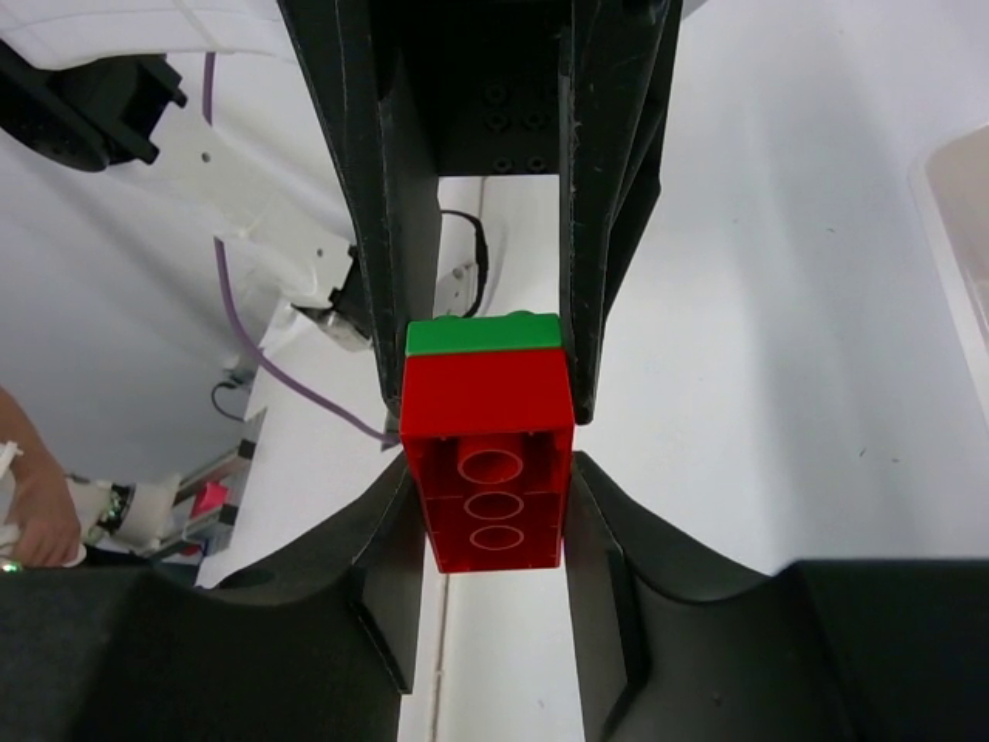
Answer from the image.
- the green brick z-depth (millimetres): 125
- the red lego seen at (486, 416) → the green brick seen at (523, 331) length (millimetres): 23
- viewer distance to the red lego seen at (486, 416) (millimetres): 111
- the red lego seen at (486, 416) grasp width (millimetres): 31
